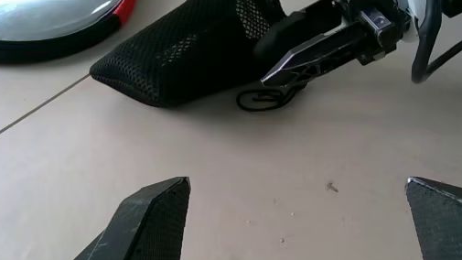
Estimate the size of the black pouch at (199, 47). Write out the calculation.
True size ≈ 13.8 cm
Opposite edges: (108, 85), (283, 13)
Size in pixels = √((283 - 108)² + (85 - 13)²) = 189 px
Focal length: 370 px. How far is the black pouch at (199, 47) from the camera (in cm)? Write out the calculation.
Distance from the camera = focal length · true size / size in pixels = 370 · 13.8 / 189 = 27.0 cm
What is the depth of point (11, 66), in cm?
27.9
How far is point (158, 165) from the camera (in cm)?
22.5
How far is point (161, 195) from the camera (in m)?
0.084
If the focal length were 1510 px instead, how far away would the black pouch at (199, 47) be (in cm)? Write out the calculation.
Distance from the camera = focal length · true size / size in pixels = 1510 · 13.8 / 189 = 110.3 cm
